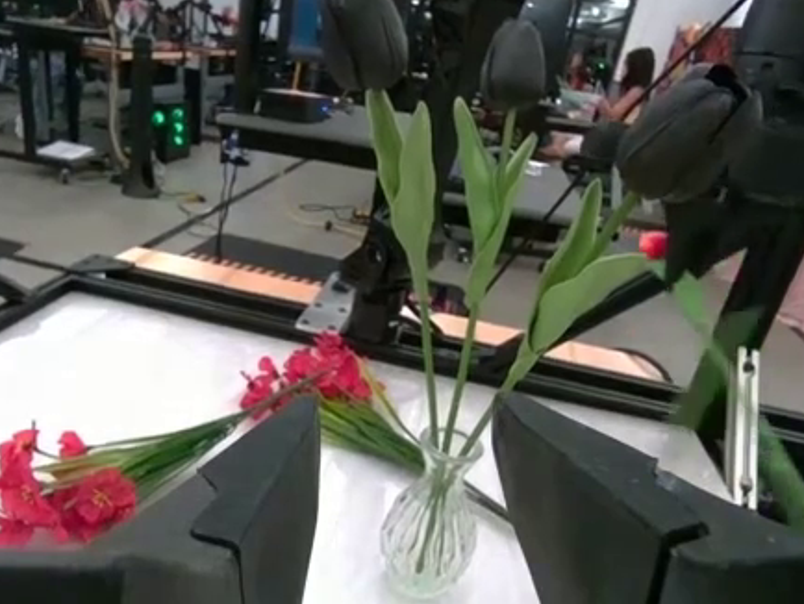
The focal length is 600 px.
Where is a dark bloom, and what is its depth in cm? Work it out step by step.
Pixel: (365, 41)
Endpoints: (321, 38), (404, 35)
Size in pixels = sqrt((404 - 321)^2 + (38 - 35)^2) = 83 px
Real size ≈ 3.4 cm
Distance from the camera = focal length * real size / size in pixels = 600 * 3.4 / 83 = 24.6 cm
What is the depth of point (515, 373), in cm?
29.7
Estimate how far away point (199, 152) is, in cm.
529.8
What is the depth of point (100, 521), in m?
0.39
